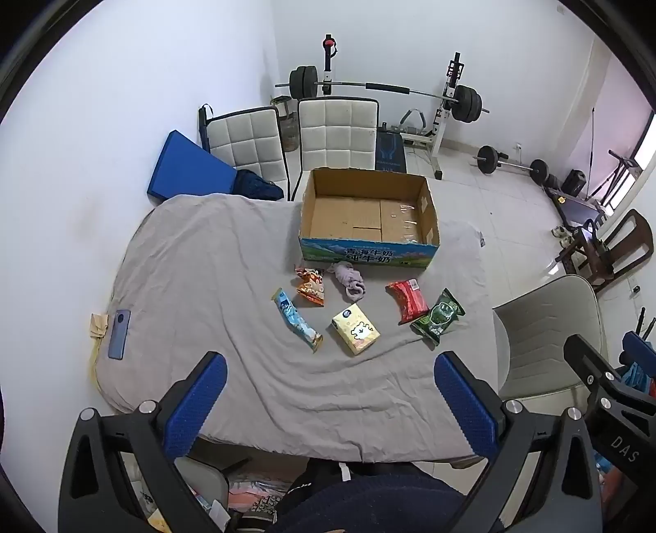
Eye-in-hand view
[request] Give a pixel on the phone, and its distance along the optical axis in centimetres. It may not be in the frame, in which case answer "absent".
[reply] column 119, row 334, 52.3cm
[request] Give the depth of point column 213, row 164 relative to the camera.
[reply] Around 97.6cm.
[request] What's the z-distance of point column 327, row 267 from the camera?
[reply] Around 62.8cm.
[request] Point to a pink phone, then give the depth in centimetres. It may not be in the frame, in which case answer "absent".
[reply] absent
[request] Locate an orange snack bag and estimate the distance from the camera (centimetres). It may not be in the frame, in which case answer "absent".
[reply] column 310, row 285, 59.0cm
